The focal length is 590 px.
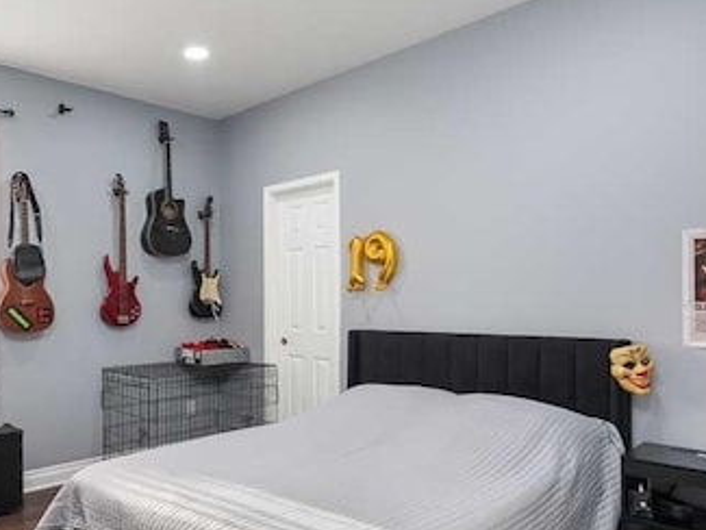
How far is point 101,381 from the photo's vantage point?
3.89 metres

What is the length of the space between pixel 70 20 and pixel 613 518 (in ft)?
11.4

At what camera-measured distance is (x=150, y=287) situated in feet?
14.1

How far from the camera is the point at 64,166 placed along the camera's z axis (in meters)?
3.77

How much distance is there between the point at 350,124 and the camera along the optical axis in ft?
13.2

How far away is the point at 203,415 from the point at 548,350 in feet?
8.30

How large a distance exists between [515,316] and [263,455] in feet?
5.18

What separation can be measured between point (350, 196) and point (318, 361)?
3.73 feet

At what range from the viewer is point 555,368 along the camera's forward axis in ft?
9.97

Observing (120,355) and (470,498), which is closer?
(470,498)

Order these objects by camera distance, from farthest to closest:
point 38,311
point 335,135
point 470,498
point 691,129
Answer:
point 335,135
point 38,311
point 691,129
point 470,498

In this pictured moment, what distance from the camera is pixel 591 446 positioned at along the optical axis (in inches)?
104

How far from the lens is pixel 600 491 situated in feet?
8.63

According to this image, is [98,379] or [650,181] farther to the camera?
[98,379]

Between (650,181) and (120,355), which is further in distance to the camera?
(120,355)

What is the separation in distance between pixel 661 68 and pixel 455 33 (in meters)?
1.07

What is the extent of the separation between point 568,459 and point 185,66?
306cm

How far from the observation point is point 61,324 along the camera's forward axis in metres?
3.69

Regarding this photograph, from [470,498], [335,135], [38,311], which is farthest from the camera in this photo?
[335,135]

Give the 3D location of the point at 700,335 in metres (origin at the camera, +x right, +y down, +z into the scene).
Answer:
(1.39, 0.31, 2.81)

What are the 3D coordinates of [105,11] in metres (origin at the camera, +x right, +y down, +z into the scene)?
(-1.28, -1.30, 2.99)

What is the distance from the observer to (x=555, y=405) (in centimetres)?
300

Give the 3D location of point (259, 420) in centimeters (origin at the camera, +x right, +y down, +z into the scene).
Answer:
(-73, 120, 444)
